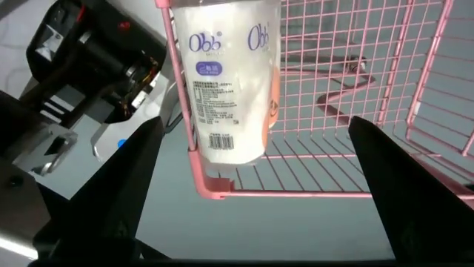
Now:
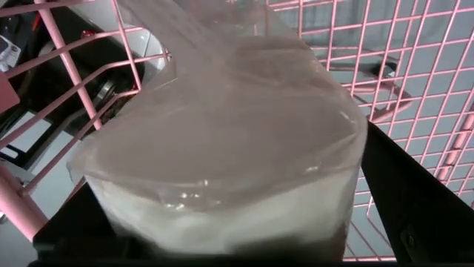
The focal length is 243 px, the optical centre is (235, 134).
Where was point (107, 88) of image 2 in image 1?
[130, 71]
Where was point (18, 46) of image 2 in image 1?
[62, 34]
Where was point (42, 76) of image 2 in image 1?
[80, 59]
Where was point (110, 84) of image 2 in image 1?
[133, 68]
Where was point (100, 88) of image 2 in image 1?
[125, 71]
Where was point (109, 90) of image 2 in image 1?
[132, 72]
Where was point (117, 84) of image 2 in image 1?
[139, 68]
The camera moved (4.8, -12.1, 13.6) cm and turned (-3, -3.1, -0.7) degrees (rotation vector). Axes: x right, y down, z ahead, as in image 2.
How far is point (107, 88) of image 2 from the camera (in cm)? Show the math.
Match in image 1: (130, 71)
Lens distortion: small
With the camera's turn undone = (130, 71) rotated by (3, 3.1, 0.7) degrees = (145, 58)
Parallax in x = 145 - 107 = 38 px
Pixels from centre = 145 - 235 = -90 px
Depth = (focal length * move right - pixels from centre * move ahead) / parallax = (243 * 4.8 - (-90) * 13.6) / 38 = (1166.4 - (-1224)) / 38 = 2390.4 / 38 = 62.9 cm
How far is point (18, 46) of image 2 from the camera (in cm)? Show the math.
Match in image 1: (62, 34)
Lens distortion: small
With the camera's turn undone = (62, 34) rotated by (3, 3.1, 0.7) degrees = (79, 21)
Parallax in x = 79 - 18 = 61 px
Pixels from centre = 79 - 235 = -156 px
Depth = (focal length * move right - pixels from centre * move ahead) / parallax = (243 * 4.8 - (-156) * 13.6) / 61 = (1166.4 - (-2121.6)) / 61 = 3288 / 61 = 53.9 cm
